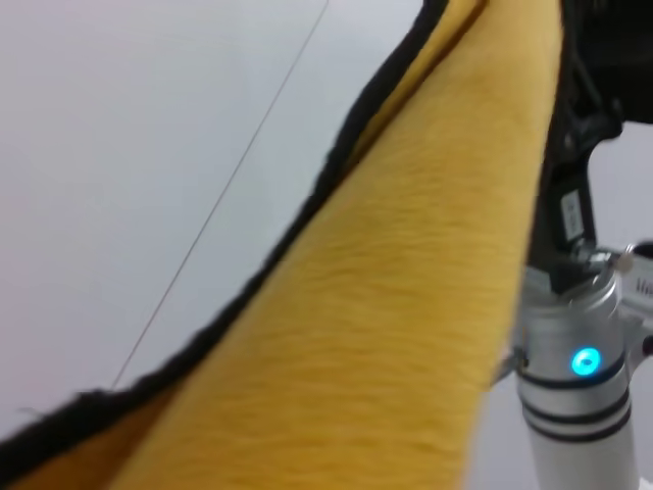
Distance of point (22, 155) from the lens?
Along the camera's viewing axis, point (22, 155) is 37.4 cm out.
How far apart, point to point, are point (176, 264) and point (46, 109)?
From point (176, 264) to point (46, 109) it is 16.3 cm.
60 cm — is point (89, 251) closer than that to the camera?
yes
